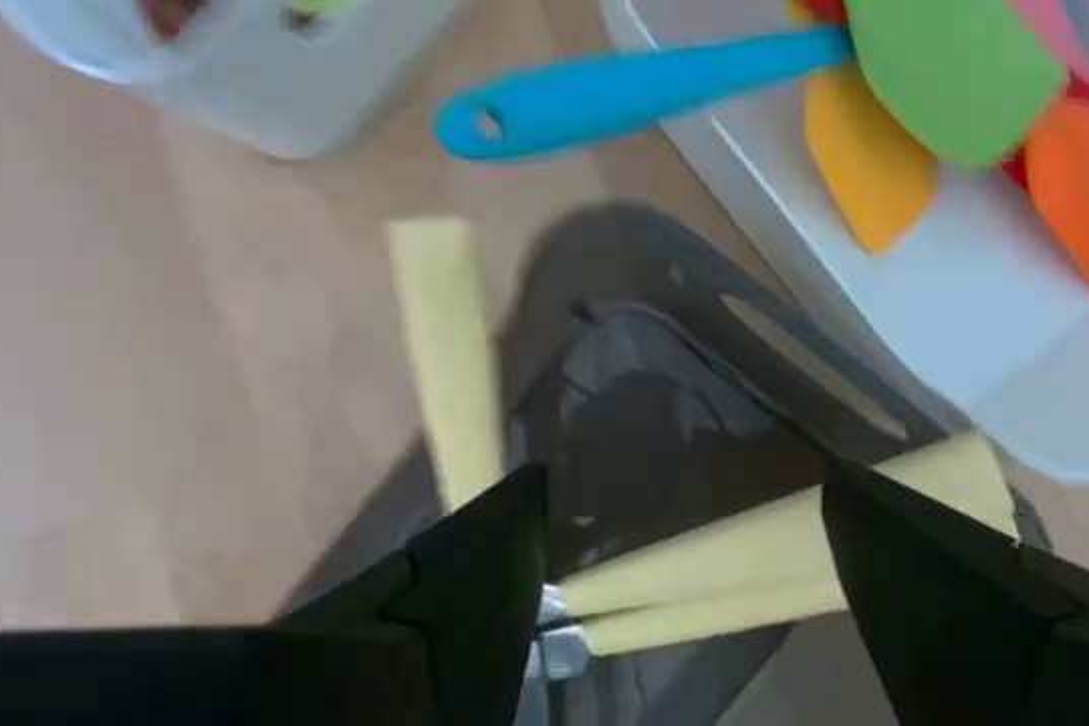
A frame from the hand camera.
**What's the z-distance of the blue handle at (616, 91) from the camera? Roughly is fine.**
About 6 in.

